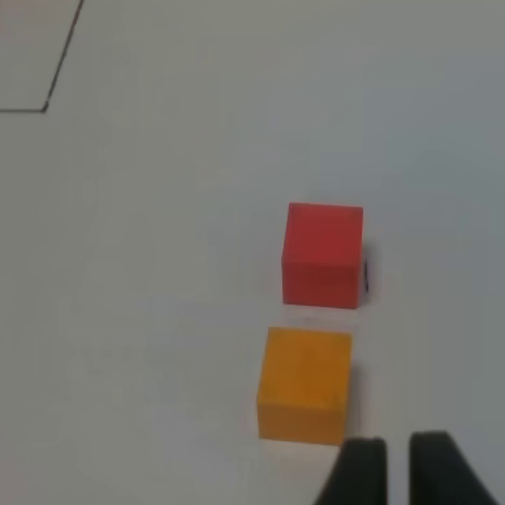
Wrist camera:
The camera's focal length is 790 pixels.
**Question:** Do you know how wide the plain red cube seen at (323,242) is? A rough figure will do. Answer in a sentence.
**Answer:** The breadth of the plain red cube seen at (323,242) is about 4 cm.

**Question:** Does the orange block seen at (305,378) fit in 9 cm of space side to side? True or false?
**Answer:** true

